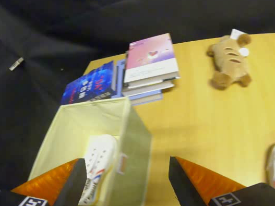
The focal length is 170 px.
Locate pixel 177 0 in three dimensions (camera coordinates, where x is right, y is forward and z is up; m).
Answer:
(0.166, 0.557, 0.465)

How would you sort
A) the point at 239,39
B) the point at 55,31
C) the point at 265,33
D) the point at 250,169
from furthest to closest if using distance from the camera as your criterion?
the point at 55,31, the point at 265,33, the point at 239,39, the point at 250,169

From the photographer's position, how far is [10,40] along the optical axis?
0.72 metres

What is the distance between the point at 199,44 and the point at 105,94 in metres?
0.45

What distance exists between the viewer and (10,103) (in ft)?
2.46

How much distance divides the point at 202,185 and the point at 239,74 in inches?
16.86

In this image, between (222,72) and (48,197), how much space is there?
0.48 m

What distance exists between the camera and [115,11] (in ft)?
2.07

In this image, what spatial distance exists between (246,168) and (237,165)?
2.3 centimetres

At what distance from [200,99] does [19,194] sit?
1.541 feet

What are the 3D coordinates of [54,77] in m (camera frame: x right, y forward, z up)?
(-0.516, 0.969, 0.175)

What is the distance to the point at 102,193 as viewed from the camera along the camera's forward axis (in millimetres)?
373

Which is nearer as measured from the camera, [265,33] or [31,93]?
[265,33]

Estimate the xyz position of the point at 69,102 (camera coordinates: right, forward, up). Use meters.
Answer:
(-0.258, 0.611, 0.000)

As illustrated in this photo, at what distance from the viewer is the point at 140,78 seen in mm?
463

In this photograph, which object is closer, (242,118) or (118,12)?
(242,118)

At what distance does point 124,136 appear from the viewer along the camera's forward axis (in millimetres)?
271

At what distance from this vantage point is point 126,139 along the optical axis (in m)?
0.28

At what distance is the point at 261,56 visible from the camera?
465mm

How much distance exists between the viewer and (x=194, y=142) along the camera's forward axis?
15.16 inches

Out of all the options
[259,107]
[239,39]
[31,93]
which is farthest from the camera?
[31,93]

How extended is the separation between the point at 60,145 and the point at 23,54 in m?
0.80
